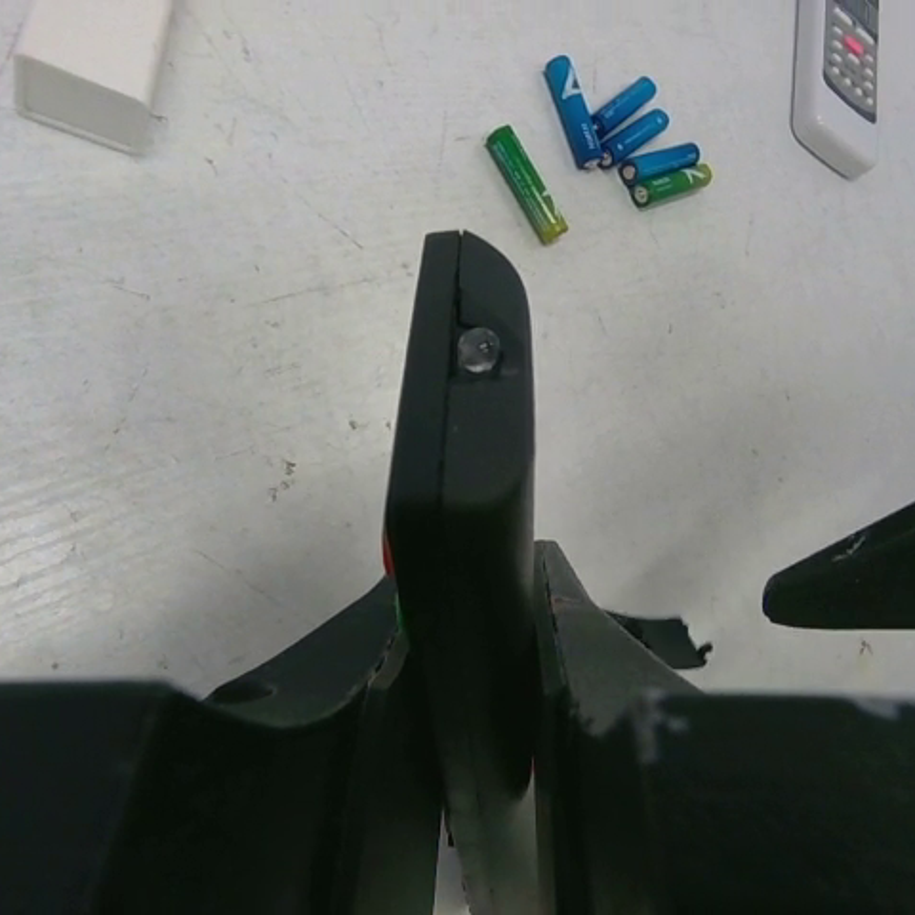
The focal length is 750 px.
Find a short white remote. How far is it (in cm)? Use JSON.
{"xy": [832, 109], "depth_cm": 37.5}
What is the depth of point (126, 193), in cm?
20.0
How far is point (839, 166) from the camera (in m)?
0.389
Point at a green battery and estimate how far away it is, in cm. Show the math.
Pixel: (506, 147)
Opposite edges: (494, 130), (556, 237)
Apparent size = √((556 - 494)² + (237 - 130)²) = 124 px
True size ≈ 4.3 cm
Depth = focal length · true size / apparent size = 750 · 4.3 / 124 = 26.0 cm
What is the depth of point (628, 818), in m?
0.031
